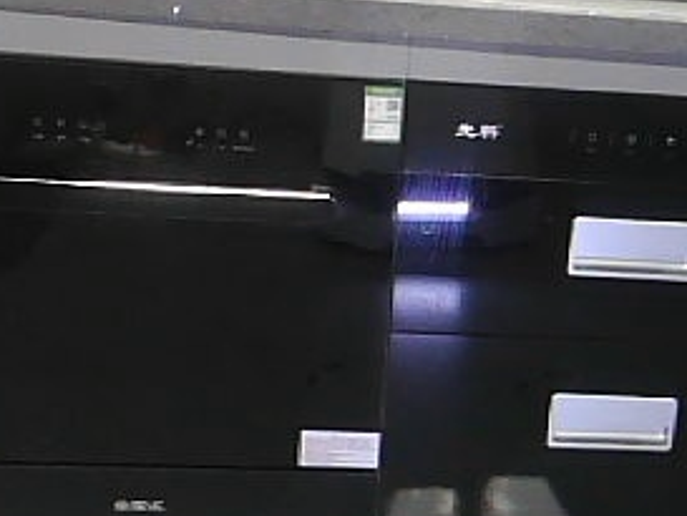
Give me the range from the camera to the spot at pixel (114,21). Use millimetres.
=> 1398 millimetres or so.
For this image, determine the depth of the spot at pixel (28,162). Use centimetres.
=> 145.3 centimetres, roughly.
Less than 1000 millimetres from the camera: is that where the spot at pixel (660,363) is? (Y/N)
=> N
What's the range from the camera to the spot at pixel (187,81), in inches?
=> Its depth is about 56.0 inches.
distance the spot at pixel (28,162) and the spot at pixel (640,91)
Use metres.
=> Just about 0.704 metres.
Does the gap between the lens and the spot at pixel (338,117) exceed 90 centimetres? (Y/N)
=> Y
